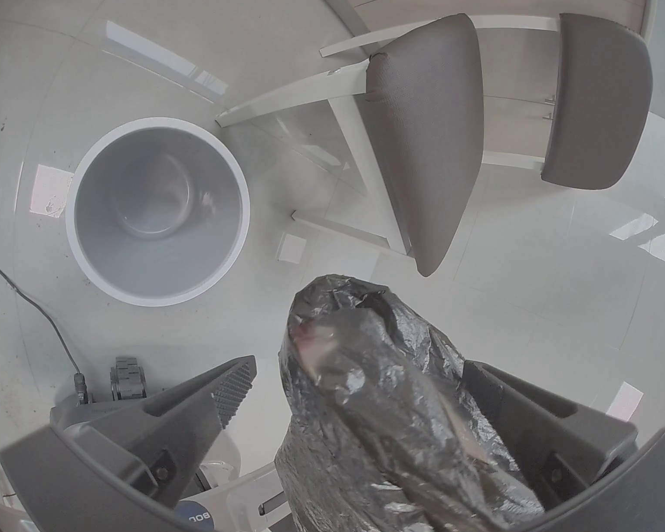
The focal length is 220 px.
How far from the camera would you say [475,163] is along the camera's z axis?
0.399 metres

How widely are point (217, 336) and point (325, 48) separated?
0.894m

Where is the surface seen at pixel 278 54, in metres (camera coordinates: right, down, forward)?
(-0.149, -0.524, 0.417)

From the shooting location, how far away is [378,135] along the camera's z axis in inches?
7.48

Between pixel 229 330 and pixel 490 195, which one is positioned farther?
pixel 490 195

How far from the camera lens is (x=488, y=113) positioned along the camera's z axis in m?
0.549

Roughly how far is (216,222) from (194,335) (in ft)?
1.310

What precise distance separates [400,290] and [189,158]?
97.9cm

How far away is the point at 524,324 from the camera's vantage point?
2.252 ft

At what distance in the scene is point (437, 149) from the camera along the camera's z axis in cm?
22.1

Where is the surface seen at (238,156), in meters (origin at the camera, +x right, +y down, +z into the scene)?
(-0.231, -0.258, 0.487)

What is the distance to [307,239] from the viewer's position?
761 mm

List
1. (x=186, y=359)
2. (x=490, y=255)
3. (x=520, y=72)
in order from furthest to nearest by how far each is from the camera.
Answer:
(x=490, y=255) → (x=186, y=359) → (x=520, y=72)

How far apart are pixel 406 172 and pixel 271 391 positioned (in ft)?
3.355

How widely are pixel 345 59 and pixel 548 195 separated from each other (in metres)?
0.940

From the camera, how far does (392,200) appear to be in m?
0.294

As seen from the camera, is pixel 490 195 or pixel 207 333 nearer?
pixel 207 333

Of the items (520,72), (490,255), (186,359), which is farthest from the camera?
(490,255)

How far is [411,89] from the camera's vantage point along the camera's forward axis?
0.508 feet

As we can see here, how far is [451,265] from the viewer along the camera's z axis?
907mm

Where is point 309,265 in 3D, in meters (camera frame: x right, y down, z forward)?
(-0.083, 0.000, 0.822)

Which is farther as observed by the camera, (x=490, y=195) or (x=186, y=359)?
(x=490, y=195)

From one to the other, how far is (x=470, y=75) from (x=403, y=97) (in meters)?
0.232
